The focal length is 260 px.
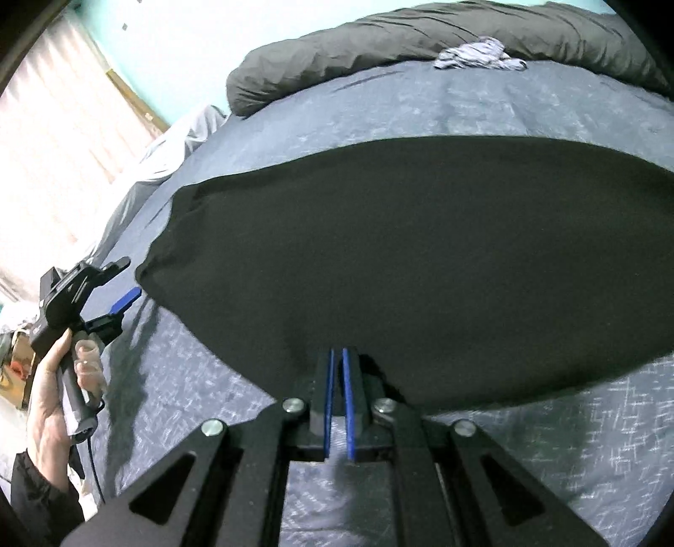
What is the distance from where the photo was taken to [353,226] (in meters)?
0.189

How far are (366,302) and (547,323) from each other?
0.347 feet

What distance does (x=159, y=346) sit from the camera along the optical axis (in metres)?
0.240

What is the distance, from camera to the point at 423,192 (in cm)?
18.0

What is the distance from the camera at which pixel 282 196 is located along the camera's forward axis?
0.251m

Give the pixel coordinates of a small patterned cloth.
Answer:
(476, 52)

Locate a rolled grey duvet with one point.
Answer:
(421, 38)

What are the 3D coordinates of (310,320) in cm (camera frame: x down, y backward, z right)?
(2.1, -16.4, -1.7)

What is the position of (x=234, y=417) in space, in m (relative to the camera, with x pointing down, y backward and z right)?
(0.094, -0.159, -0.075)

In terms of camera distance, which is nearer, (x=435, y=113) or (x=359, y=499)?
(x=359, y=499)

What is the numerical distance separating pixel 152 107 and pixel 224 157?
1540mm

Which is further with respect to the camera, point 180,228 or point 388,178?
point 180,228

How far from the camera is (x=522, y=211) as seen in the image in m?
0.135

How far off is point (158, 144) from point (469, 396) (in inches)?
63.89

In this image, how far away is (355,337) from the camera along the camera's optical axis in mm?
145

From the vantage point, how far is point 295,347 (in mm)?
160

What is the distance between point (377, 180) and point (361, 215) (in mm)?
43

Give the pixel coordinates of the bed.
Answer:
[547, 441]

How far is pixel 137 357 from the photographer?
9.97 inches

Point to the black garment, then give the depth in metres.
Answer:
(421, 261), 0.150 metres

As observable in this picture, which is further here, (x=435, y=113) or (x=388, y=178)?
(x=435, y=113)
